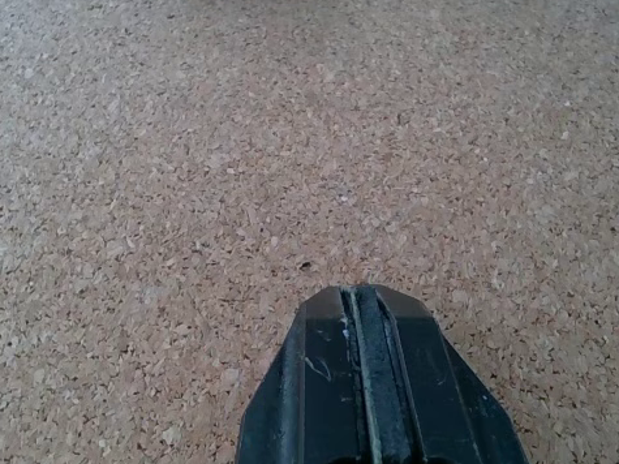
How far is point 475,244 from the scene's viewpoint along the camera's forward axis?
138 mm

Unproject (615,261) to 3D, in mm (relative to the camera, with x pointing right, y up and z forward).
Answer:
(80, -8, 133)

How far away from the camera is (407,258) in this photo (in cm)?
13.6

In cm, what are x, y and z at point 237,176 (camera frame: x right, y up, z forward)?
(-2.2, 1.7, 15.7)

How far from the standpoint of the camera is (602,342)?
0.119 m

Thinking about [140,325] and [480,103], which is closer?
[140,325]

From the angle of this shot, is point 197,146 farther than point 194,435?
Yes

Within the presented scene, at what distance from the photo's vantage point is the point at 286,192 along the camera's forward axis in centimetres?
15.3

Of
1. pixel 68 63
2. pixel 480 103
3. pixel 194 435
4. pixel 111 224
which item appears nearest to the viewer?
pixel 194 435

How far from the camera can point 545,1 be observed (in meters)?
0.202

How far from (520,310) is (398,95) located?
86 mm

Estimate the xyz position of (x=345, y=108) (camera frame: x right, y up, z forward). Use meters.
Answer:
(0.012, 0.041, 0.174)

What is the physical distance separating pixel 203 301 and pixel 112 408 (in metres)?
0.033

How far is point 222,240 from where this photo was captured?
5.64 inches

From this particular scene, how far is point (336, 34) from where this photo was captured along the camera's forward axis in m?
0.198

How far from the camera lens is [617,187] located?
14.8 cm

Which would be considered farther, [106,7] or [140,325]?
[106,7]

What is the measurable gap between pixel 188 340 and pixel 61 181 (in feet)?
0.240

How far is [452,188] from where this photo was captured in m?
0.151

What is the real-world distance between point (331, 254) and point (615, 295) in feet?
0.237

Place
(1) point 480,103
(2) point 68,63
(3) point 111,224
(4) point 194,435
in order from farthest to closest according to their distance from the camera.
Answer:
(2) point 68,63 → (1) point 480,103 → (3) point 111,224 → (4) point 194,435

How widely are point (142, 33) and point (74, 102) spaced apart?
0.043 m

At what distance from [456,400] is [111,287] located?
3.67 inches
